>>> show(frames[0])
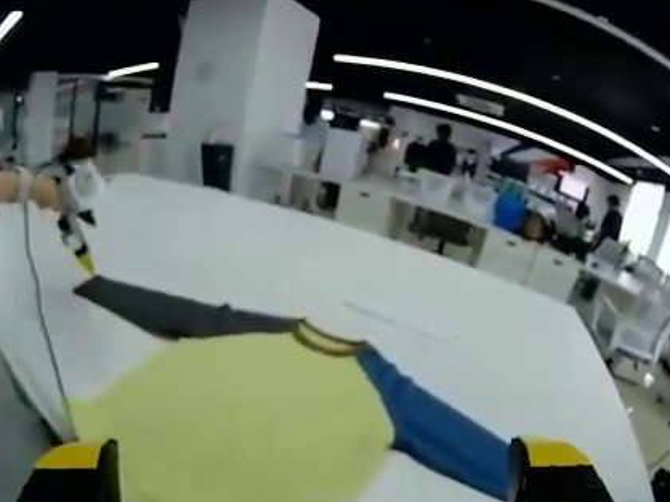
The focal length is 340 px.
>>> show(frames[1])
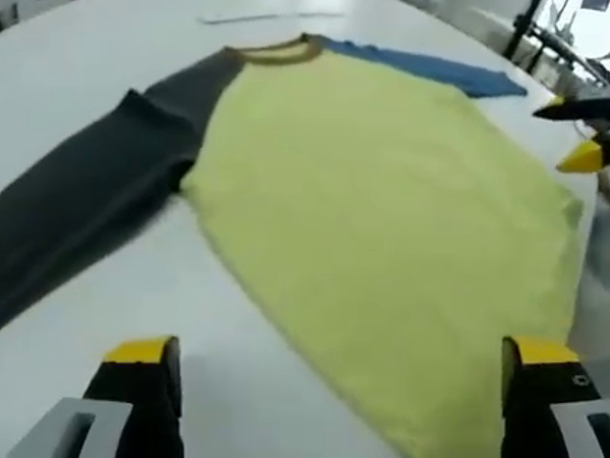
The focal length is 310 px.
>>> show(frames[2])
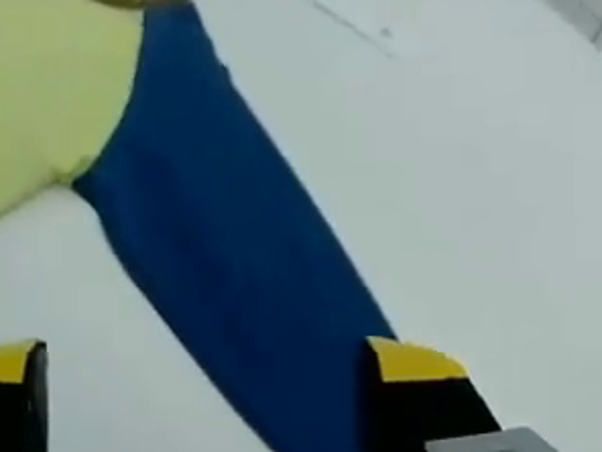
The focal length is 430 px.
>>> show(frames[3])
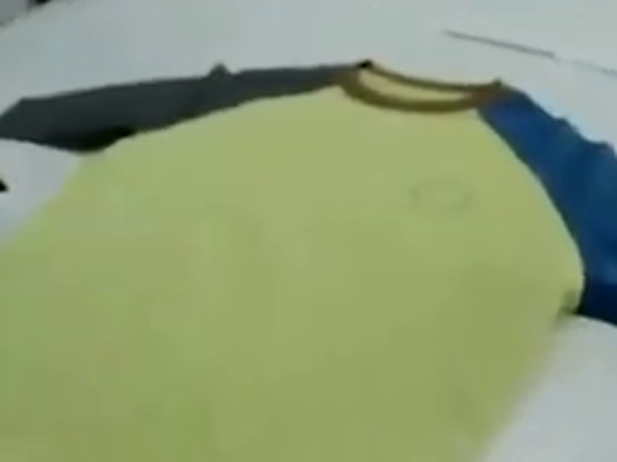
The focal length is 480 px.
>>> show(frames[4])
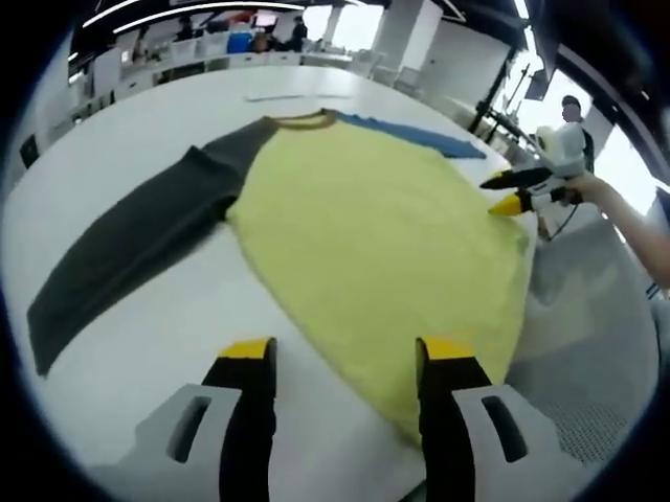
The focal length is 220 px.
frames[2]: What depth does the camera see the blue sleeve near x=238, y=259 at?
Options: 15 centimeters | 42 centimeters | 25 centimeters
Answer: 25 centimeters
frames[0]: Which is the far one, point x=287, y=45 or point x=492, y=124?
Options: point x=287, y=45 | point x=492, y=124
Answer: point x=492, y=124
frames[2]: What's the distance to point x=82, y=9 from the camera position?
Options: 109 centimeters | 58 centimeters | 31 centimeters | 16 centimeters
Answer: 31 centimeters
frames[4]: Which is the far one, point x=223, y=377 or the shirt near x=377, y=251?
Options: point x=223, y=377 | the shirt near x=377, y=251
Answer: the shirt near x=377, y=251
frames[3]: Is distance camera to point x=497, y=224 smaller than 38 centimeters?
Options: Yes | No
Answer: Yes
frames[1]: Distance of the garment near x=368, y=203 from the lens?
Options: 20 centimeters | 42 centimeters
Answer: 20 centimeters
